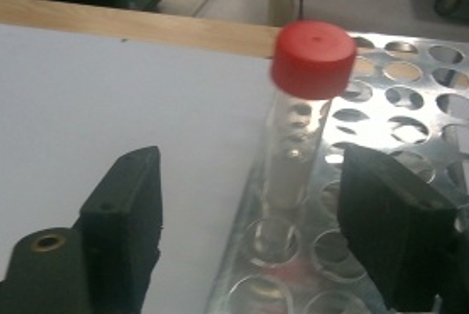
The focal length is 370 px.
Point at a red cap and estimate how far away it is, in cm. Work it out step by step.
Pixel: (315, 50)
Endpoints: (274, 52), (350, 67)
Size in pixels = sqrt((350 - 274)**2 + (67 - 52)**2) = 77 px
Actual size ~ 1.9 cm
Distance = focal length * actual size / size in pixels = 370 * 1.9 / 77 = 9.1 cm
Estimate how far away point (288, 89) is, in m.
0.095
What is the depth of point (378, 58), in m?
0.203
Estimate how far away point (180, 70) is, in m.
0.327
